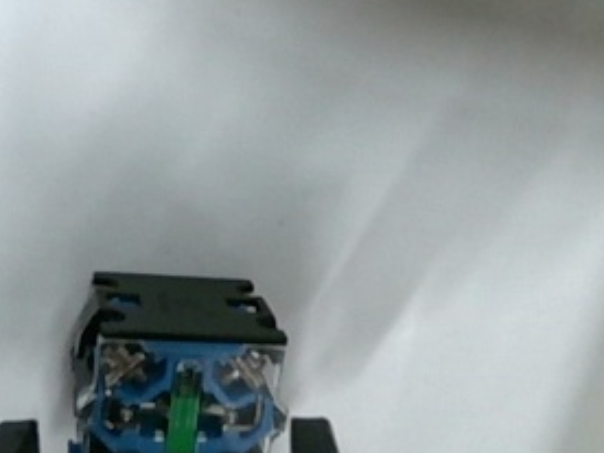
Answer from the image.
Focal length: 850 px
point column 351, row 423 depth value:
188 millimetres
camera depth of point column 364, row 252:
177 millimetres
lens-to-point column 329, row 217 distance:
172 millimetres
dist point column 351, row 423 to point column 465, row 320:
33 millimetres
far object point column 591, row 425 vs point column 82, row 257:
point column 591, row 425
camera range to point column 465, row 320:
185 millimetres
